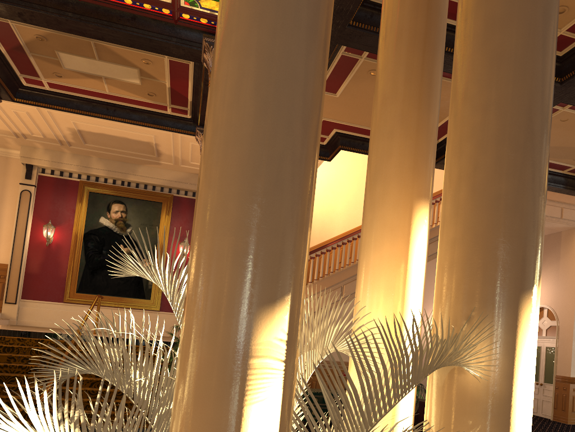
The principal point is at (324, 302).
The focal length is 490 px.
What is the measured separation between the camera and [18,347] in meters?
9.33

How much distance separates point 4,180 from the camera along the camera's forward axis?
13.5 metres

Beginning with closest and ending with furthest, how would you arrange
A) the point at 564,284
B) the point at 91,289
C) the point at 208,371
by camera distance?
the point at 208,371 → the point at 91,289 → the point at 564,284

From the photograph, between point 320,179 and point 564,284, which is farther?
point 320,179

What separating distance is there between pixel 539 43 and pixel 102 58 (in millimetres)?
8551

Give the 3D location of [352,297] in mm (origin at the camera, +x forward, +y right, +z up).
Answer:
(12192, 672, 146)

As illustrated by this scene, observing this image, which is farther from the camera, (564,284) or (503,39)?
(564,284)

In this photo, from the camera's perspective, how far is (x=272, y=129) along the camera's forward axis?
52.6 inches

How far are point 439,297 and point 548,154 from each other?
60 centimetres

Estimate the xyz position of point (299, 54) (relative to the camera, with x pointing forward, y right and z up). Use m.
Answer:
(1.38, -0.08, 0.70)

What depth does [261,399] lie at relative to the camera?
1306 millimetres

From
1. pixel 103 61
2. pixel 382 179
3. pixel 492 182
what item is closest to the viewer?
pixel 492 182

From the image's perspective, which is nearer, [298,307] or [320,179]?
[298,307]

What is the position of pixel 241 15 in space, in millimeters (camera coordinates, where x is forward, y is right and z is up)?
(1366, -247, 804)

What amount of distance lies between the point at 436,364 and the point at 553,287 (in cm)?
1504

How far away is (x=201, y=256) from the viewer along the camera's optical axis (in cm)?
134

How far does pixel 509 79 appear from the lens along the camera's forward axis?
159 cm

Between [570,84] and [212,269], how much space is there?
7.71 metres

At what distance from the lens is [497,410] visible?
4.95ft

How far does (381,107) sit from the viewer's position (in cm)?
246

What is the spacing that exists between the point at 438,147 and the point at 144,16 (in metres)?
6.22

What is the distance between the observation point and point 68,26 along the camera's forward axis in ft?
22.4

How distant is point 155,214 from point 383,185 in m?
13.2
